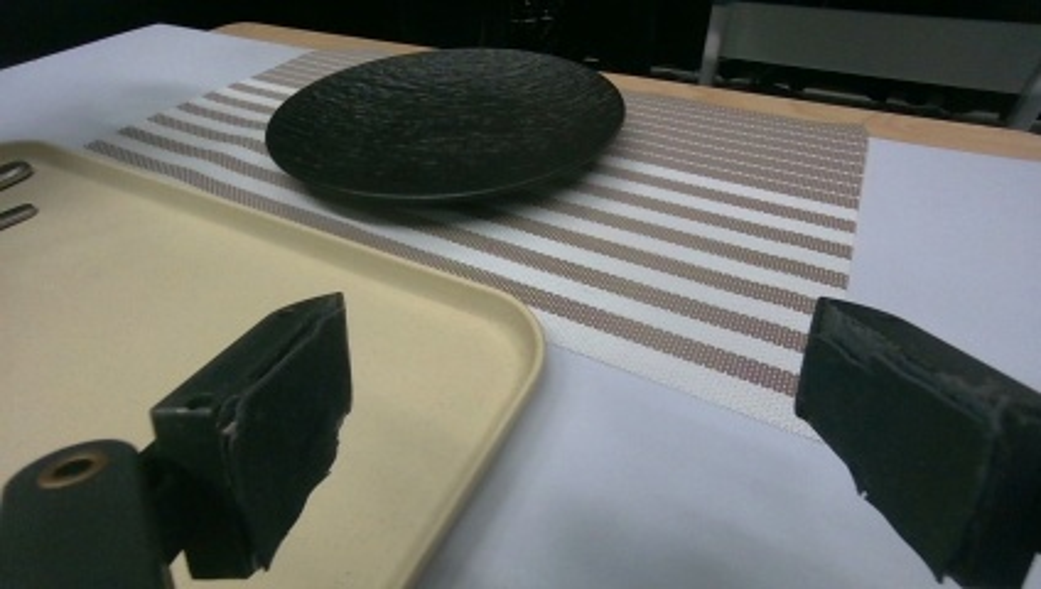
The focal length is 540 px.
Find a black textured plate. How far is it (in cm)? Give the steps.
Position in the image: (452, 123)
Edges: (271, 125), (619, 125)
Apparent size = 619 - 271 = 348 px
True size ~ 20.0 cm
Distance = focal length * true size / apparent size = 540 * 20.0 / 348 = 31.0 cm
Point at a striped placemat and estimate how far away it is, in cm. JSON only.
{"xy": [671, 256], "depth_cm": 24.1}
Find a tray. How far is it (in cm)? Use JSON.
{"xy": [146, 266], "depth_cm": 24.4}
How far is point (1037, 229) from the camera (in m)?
0.248
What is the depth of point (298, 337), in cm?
7.5
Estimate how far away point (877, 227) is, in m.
0.254
